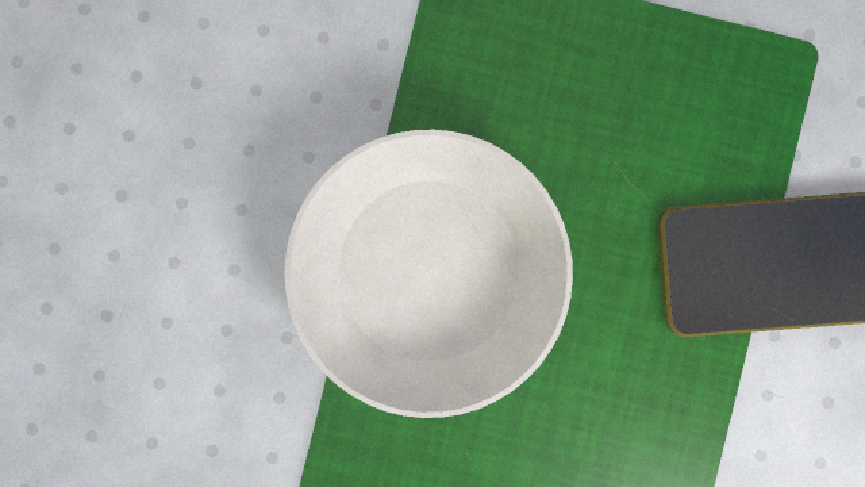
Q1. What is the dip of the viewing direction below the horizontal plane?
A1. About 90°

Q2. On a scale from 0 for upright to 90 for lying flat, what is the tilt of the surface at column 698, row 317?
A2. About 90°

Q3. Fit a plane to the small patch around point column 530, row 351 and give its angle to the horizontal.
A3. About 62°

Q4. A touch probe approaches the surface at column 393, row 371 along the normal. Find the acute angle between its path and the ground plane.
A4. About 31°

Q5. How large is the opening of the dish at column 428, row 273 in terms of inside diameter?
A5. About 14.4cm

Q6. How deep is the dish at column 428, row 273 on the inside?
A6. About 3.5cm

